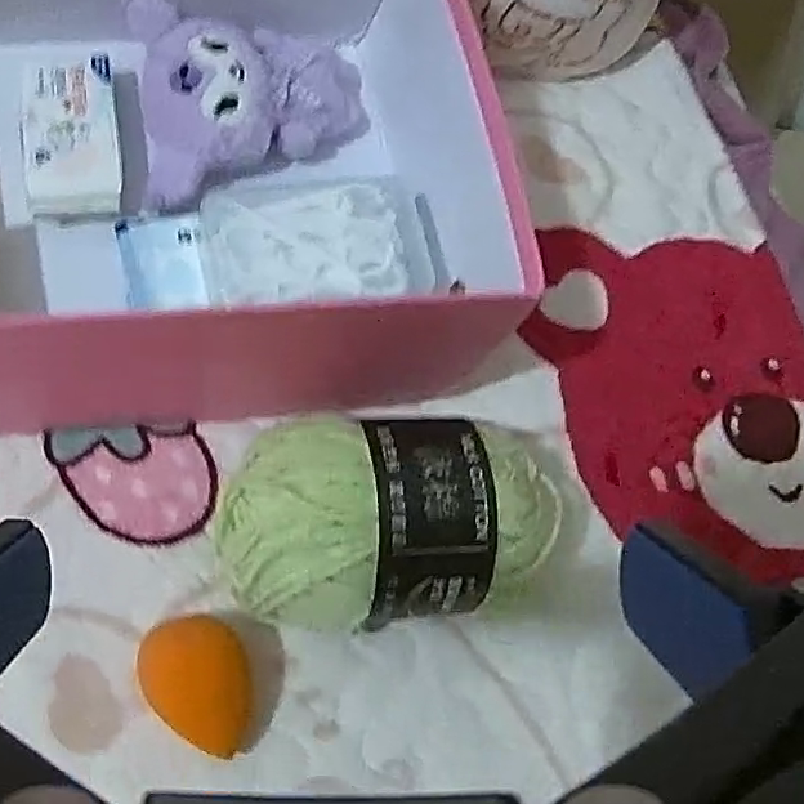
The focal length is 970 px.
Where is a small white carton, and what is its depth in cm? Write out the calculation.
Position in the image: (72, 139)
Edges: (20, 144), (122, 136)
Apparent span = √((122 − 20)² + (144 − 136)²) = 102 px
True span ≈ 4.5 cm
Distance = focal length × true span ÷ apparent span = 970 × 4.5 ÷ 102 = 42.8 cm
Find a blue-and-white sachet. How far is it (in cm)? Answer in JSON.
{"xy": [162, 262], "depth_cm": 40.3}
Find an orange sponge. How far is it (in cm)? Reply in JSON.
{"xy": [197, 680], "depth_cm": 30.6}
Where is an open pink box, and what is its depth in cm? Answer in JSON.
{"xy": [124, 378], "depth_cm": 32.9}
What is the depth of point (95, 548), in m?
0.35
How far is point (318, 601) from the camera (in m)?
0.32
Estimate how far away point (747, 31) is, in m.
0.76
